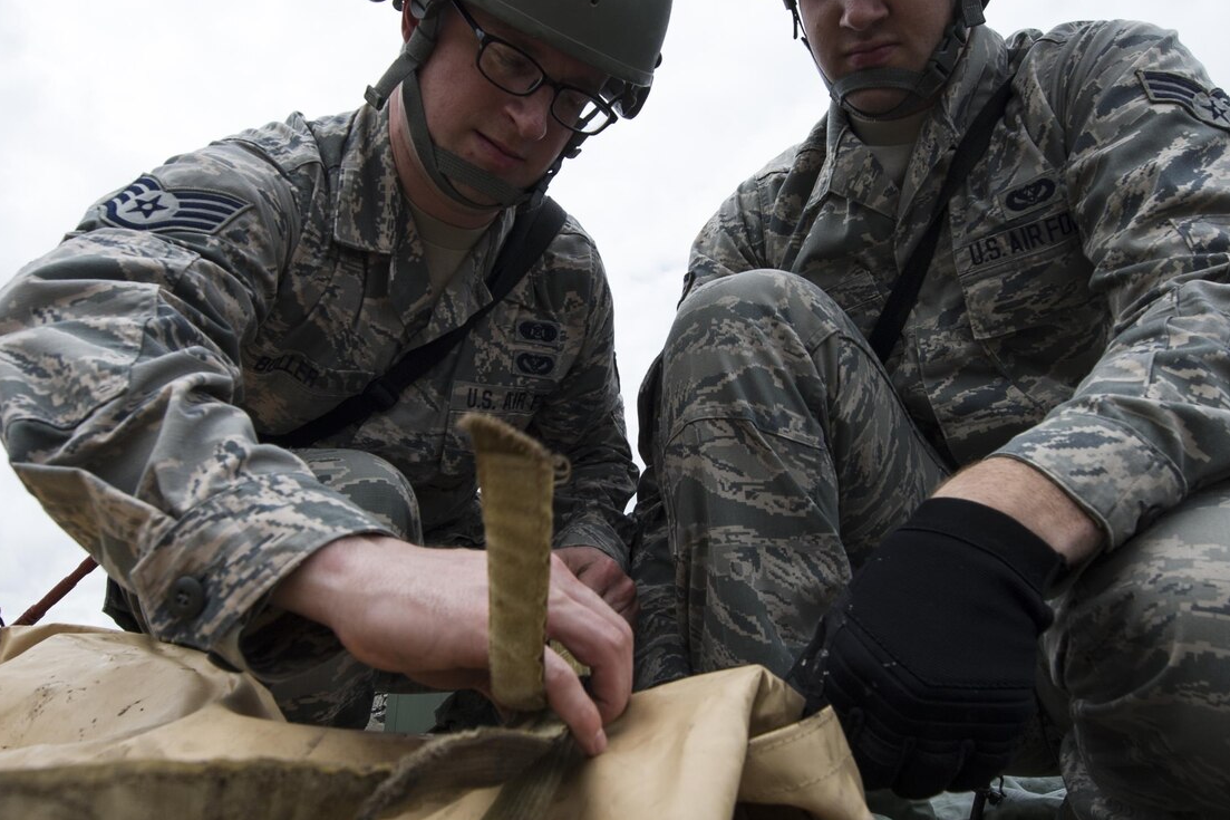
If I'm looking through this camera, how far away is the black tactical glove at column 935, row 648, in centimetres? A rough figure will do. 81 centimetres
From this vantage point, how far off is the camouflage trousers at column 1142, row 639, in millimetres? 915 millimetres
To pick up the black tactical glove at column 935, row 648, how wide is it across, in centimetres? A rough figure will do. 13 centimetres
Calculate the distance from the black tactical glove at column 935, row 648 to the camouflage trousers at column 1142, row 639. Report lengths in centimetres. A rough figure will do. 19 centimetres
